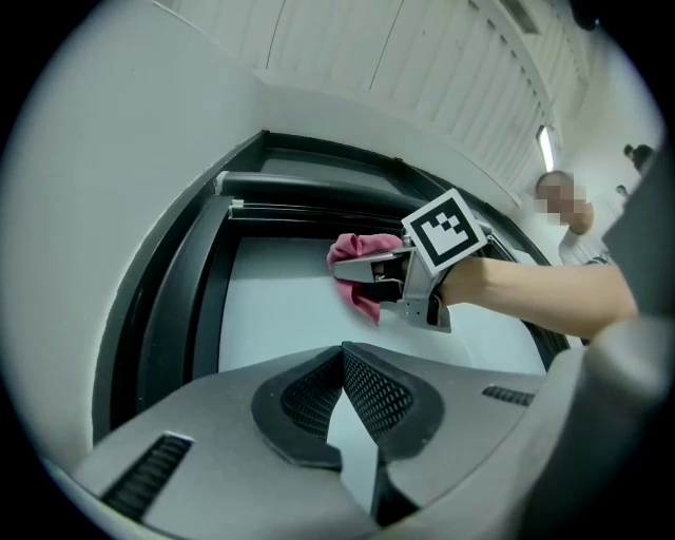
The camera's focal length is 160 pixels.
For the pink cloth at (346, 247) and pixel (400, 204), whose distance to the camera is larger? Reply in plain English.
Between the pink cloth at (346, 247) and pixel (400, 204), the object deeper in the scene is pixel (400, 204).
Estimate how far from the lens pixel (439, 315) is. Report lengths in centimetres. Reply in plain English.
From where the picture was taken, pixel (439, 315) is about 17.5 centimetres away.
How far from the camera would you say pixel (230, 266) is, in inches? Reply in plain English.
Pixel (230, 266) is at a depth of 8.8 inches.
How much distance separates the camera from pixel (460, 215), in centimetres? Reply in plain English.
The estimated depth of pixel (460, 215) from the camera is 12.5 centimetres.
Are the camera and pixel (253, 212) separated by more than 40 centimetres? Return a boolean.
false
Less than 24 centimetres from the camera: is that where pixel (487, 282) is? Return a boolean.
true
